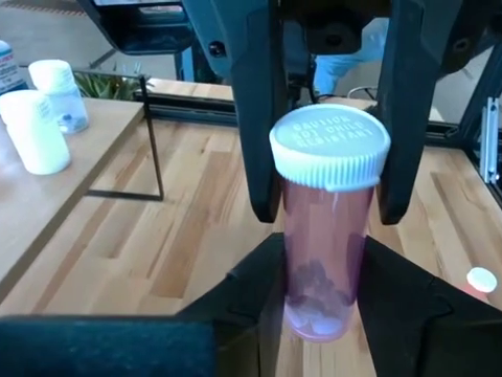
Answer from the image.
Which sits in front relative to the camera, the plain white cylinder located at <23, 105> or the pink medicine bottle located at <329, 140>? the pink medicine bottle
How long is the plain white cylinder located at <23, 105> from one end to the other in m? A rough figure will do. 0.07 m
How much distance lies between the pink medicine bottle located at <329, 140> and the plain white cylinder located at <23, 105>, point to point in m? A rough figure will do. 0.28 m
